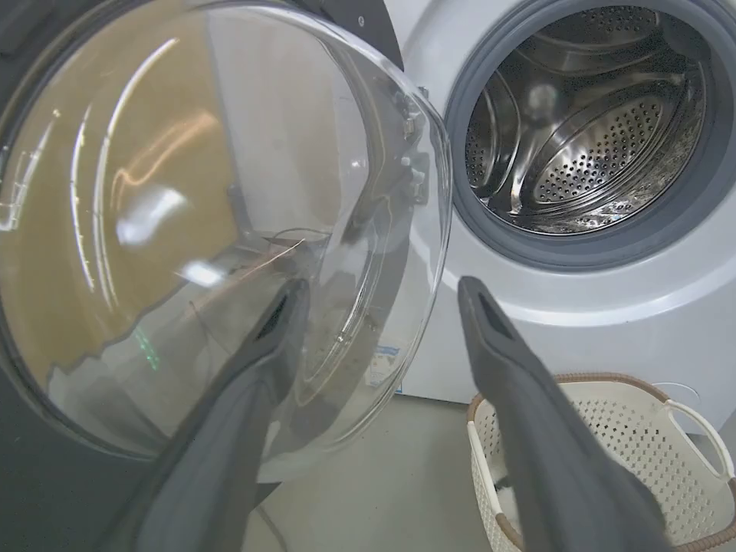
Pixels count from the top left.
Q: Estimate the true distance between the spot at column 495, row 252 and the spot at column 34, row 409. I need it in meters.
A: 0.484
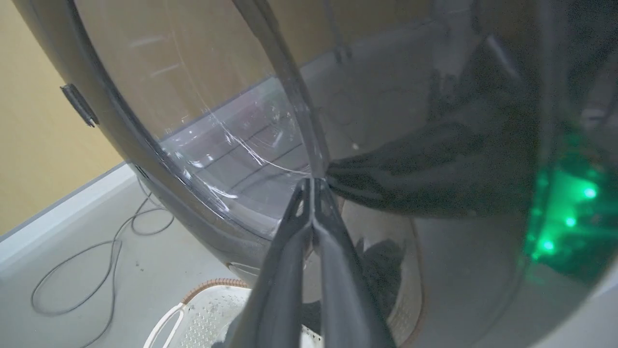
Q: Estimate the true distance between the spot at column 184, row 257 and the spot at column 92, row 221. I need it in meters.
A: 0.458
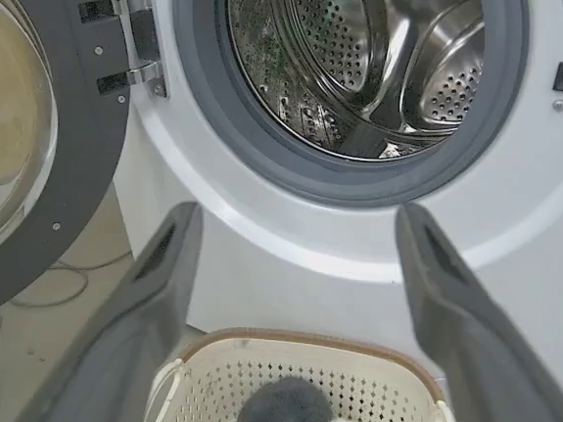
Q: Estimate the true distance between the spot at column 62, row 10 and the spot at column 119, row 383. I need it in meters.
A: 0.459
